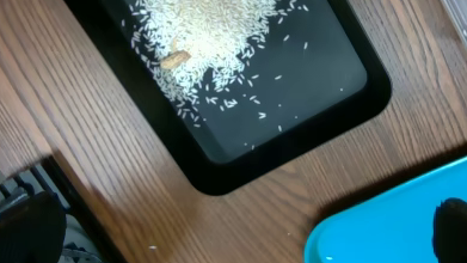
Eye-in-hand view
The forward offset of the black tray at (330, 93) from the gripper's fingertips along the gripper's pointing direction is 9.2 in.
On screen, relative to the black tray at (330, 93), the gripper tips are lower.
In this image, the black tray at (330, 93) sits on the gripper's right.
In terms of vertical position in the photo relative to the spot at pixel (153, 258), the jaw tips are further up.
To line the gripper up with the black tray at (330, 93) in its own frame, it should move 2.8 in right and 3.7 in down.
